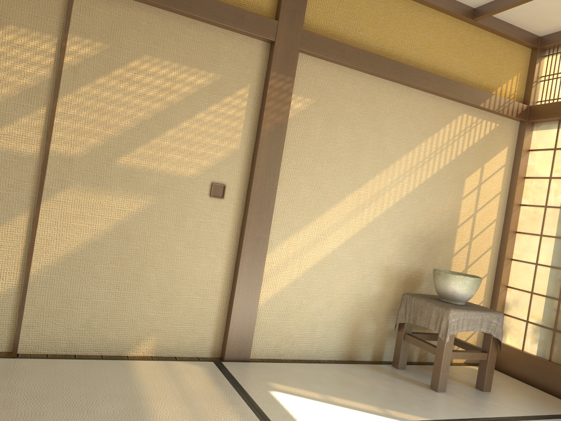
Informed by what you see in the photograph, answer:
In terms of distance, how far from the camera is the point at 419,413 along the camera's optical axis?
294 cm

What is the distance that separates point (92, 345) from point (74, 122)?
139 cm

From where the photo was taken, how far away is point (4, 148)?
2.81m

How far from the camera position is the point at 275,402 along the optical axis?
2.75 m

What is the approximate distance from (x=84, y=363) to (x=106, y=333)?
0.25 meters

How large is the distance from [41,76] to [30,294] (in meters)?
1.29

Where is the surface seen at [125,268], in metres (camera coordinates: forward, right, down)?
(3.11, -0.99, 0.37)

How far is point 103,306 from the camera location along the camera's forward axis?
3.07 m

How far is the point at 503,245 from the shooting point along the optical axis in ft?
14.4

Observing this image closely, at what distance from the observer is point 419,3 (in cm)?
389

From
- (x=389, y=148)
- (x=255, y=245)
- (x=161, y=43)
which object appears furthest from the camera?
(x=389, y=148)

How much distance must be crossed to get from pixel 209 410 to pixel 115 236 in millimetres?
1237

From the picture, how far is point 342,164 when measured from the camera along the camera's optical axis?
3700mm

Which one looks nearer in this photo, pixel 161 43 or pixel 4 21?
pixel 4 21

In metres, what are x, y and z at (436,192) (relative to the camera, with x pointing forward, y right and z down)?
(4.10, 1.32, -0.15)

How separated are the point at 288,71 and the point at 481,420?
2.58m

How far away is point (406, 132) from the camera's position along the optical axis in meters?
3.92

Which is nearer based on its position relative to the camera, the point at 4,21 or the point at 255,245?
the point at 4,21

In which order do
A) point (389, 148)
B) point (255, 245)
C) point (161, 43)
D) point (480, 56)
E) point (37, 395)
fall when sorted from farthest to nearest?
1. point (480, 56)
2. point (389, 148)
3. point (255, 245)
4. point (161, 43)
5. point (37, 395)

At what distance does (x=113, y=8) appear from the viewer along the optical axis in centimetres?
298

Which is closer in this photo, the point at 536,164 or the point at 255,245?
the point at 255,245

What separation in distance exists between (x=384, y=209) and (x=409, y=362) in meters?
1.32

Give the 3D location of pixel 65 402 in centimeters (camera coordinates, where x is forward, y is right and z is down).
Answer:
(235, -104, 92)
